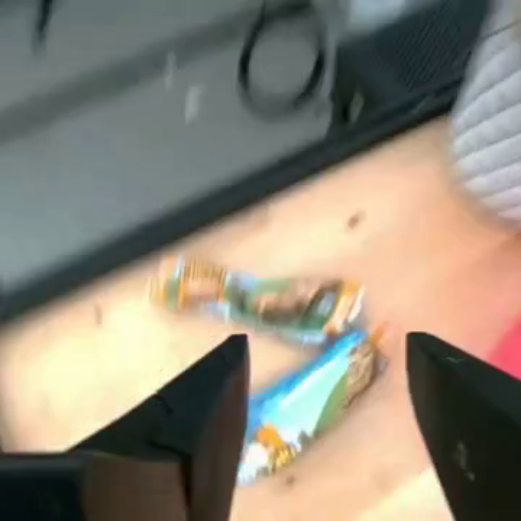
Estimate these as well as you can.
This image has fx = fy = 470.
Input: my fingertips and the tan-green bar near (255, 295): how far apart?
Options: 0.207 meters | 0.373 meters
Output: 0.207 meters
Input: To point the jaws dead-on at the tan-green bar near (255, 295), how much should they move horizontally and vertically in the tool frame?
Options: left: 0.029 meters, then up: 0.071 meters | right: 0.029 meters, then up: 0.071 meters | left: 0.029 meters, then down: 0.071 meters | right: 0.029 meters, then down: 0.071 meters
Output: left: 0.029 meters, then down: 0.071 meters
